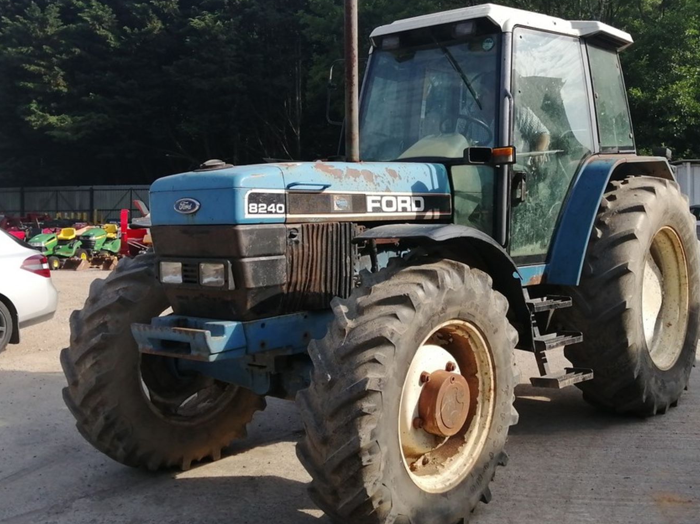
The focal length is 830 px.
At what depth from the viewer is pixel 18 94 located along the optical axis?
35068 mm

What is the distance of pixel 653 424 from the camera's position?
5723 millimetres

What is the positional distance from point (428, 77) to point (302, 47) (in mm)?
26211

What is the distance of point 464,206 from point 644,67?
2018 cm

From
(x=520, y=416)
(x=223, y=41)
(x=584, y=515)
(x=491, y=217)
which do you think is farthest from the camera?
(x=223, y=41)

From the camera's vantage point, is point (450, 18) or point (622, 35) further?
point (622, 35)

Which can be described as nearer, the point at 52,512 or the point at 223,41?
the point at 52,512

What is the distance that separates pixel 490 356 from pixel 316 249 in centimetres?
106

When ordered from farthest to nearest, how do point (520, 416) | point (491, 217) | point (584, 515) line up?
1. point (520, 416)
2. point (491, 217)
3. point (584, 515)

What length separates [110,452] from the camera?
4819mm

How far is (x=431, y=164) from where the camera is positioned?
5.01 meters

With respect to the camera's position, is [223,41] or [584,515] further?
[223,41]

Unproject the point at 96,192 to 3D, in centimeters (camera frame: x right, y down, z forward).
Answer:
(-1051, -294, 3524)

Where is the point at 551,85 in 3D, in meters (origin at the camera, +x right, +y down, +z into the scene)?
(1.38, -1.21, 5.55)

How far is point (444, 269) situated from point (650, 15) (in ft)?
75.3

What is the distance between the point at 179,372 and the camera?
16.3 ft

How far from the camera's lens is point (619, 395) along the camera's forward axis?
5602 mm

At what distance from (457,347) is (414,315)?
2.02 feet

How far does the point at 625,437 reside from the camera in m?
5.47

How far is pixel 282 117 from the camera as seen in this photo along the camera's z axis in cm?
3130

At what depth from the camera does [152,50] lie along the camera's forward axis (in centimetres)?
3237

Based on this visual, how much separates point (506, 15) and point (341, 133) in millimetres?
1568

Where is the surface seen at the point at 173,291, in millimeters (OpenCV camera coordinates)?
(-904, 147, 4351)
